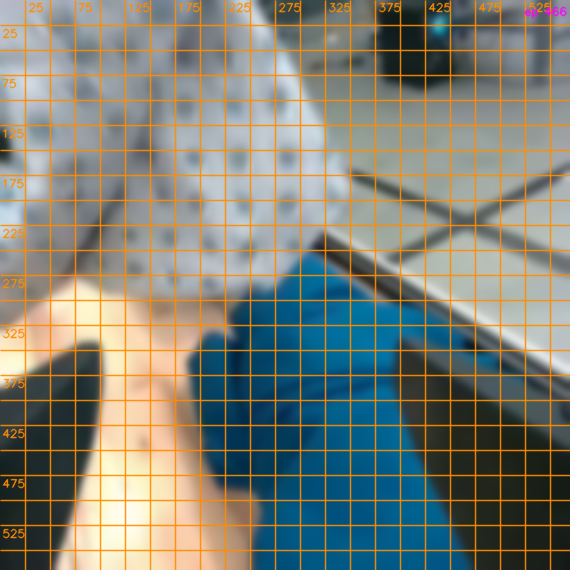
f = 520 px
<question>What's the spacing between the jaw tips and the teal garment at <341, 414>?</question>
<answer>0.239 metres</answer>
